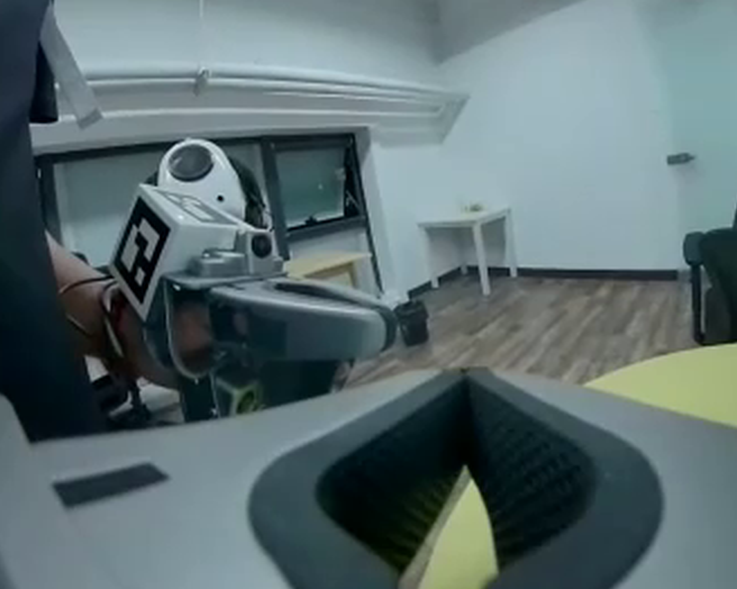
> Distance of the point at (578, 189) from the lens?
2.41 m.
> i need the depth for the point at (306, 302)
0.19 m.
> Give me the depth of the point at (335, 205).
3.46 m.
